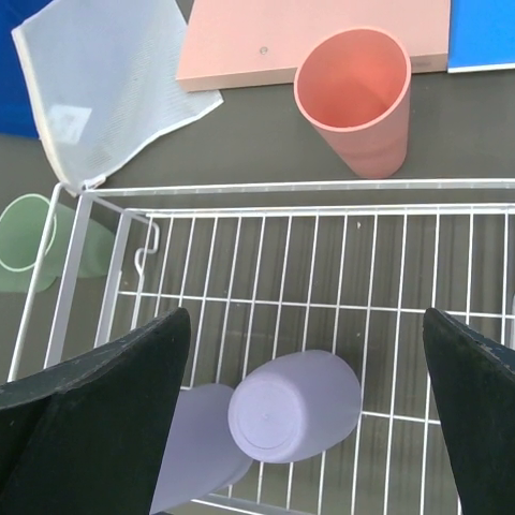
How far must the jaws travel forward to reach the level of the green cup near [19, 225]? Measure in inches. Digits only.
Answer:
8.8
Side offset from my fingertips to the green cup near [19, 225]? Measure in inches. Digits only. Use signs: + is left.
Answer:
11.9
